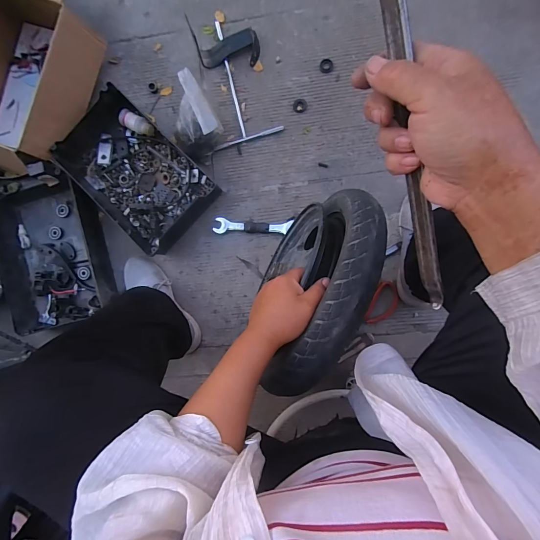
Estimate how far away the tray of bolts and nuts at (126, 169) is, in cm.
73.4
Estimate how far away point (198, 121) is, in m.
0.640
